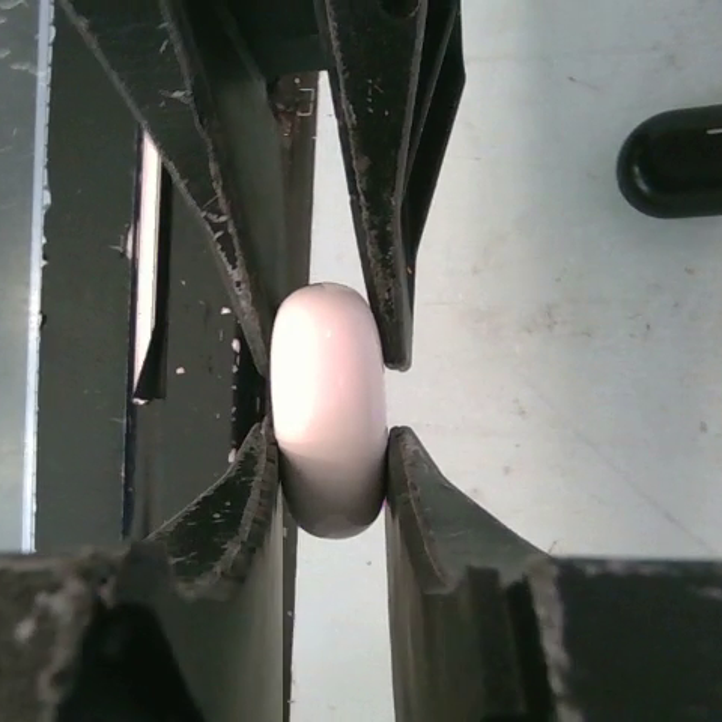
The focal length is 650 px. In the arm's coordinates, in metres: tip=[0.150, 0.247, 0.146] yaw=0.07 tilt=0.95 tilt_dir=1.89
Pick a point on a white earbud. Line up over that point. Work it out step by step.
White earbud: pixel (324, 349)
Going straight down, the gripper lands at: (444, 409)
Offset right in the picture ≈ 0.006 m (measured parallel to the ground, though from here the point appears left of the landing spot)
Offset up in the picture ≈ 0.020 m
Picture right, in the arm's axes = (cos(yaw), sin(yaw)) = (cos(0.07), sin(0.07)) = (0.998, 0.070)
Picture up, in the arm's axes = (-sin(yaw), cos(yaw)) = (-0.070, 0.998)
Move = offset right × picture right + offset up × picture up = 0.006 × (0.998, 0.070) + 0.020 × (-0.070, 0.998) = (0.005, 0.020) m
New position = tip + move = (0.150, 0.247) + (0.005, 0.020) = (0.155, 0.267) m
Distance to move = √(0.005² + 0.020²) = 0.021 m
Lined up before moving (within 0.02 m)? 0.021 ≥ 0.02, so no
